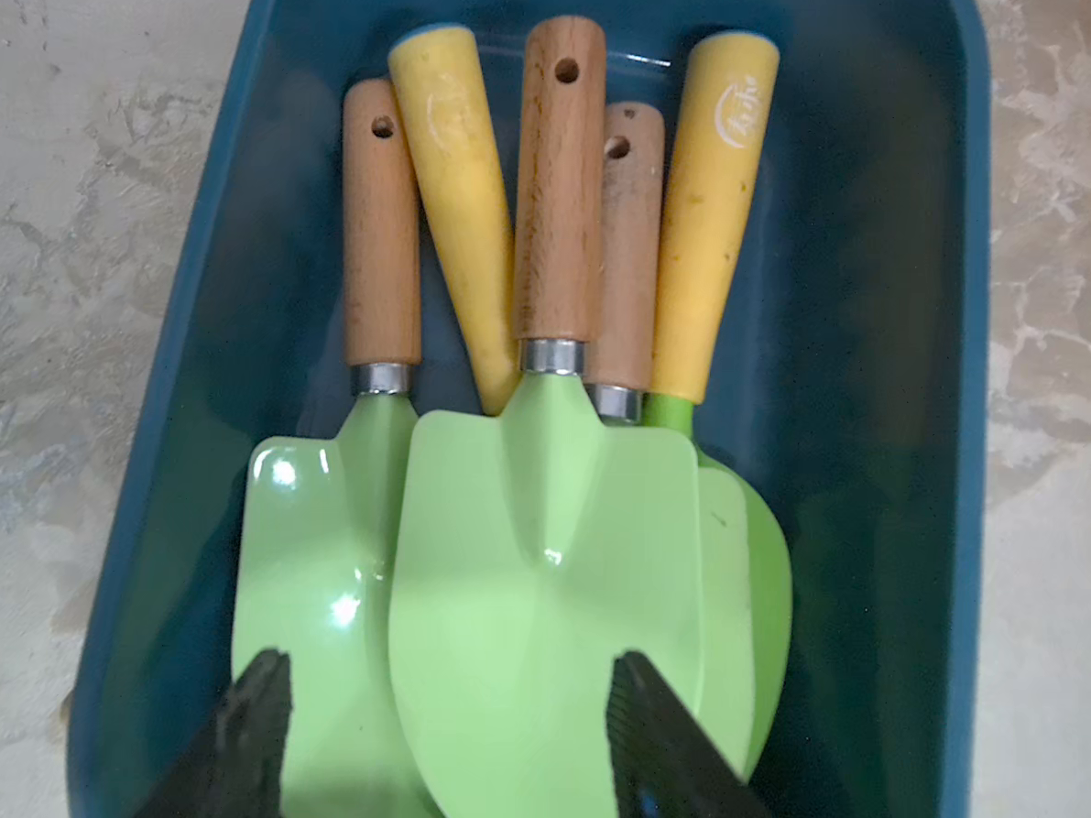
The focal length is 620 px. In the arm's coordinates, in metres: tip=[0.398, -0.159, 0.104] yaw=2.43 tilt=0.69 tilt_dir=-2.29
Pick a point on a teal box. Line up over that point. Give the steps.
Teal box: pixel (937, 276)
Where the gripper would land: (461, 612)
Offset right in the picture: about 0.102 m
Offset up in the picture: about 0.068 m
Picture right, in the arm's axes = (cos(yaw), sin(yaw)) = (cos(2.43), sin(2.43)) = (-0.757, 0.653)
Picture up, in the arm's axes = (-sin(yaw), cos(yaw)) = (-0.653, -0.757)
Move = offset right * picture right + offset up * picture up = 0.102 * (-0.757, 0.653) + 0.068 * (-0.653, -0.757) = (-0.122, 0.015) m
Goal = tip + move = (0.398, -0.159) + (-0.122, 0.015) = (0.276, -0.144) m
Length of the move = sqrt((-0.122)^2 + 0.015^2) = 0.123 m
Lined up before the move (within 0.02 m)? 0.123 >= 0.02, so no
